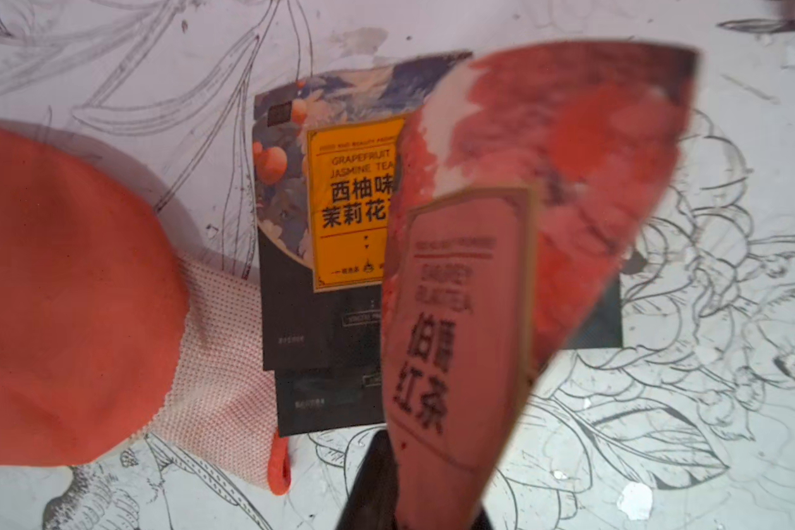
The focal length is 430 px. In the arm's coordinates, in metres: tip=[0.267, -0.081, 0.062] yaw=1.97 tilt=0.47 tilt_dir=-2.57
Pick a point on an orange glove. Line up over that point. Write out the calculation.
Orange glove: pixel (12, 288)
Spot straight below the gripper: (416, 454)
Offset right in the image ≈ -0.148 m
Offset up in the image ≈ 0.027 m
Image right, in the arm's axes = (cos(yaw), sin(yaw)) = (cos(1.97), sin(1.97)) = (-0.389, 0.921)
Image up, in the arm's axes = (-sin(yaw), cos(yaw)) = (-0.921, -0.389)
Move = offset right × image right + offset up × image up = -0.148 × (-0.389, 0.921) + 0.027 × (-0.921, -0.389) = (0.033, -0.147) m
Goal = tip + move = (0.267, -0.081) + (0.033, -0.147) = (0.300, -0.228) m
Distance to move = √(0.033² + (-0.147)²) = 0.151 m
Lined up already (within 0.02 m)? 0.151 ≥ 0.02, so no
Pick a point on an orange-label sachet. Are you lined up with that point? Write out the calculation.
Orange-label sachet: pixel (341, 197)
Spot straight below the gripper: (416, 454)
Offset right in the image ≈ -0.026 m
Offset up in the image ≈ 0.056 m
Image right, in the arm's axes = (cos(yaw), sin(yaw)) = (cos(1.97), sin(1.97)) = (-0.389, 0.921)
Image up, in the arm's axes = (-sin(yaw), cos(yaw)) = (-0.921, -0.389)
Move = offset right × image right + offset up × image up = -0.026 × (-0.389, 0.921) + 0.056 × (-0.921, -0.389) = (-0.041, -0.046) m
Goal = tip + move = (0.267, -0.081) + (-0.041, -0.046) = (0.226, -0.127) m
Distance to move = √((-0.041)² + (-0.046)²) = 0.062 m
Lined up (within 0.02 m)? 0.062 ≥ 0.02, so no
